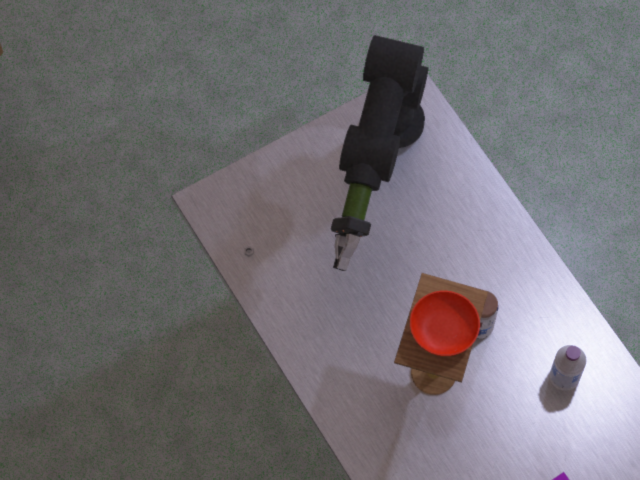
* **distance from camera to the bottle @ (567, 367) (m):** 3.6
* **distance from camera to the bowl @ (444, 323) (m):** 3.5
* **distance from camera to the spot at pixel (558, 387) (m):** 3.7
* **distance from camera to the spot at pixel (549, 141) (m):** 4.7
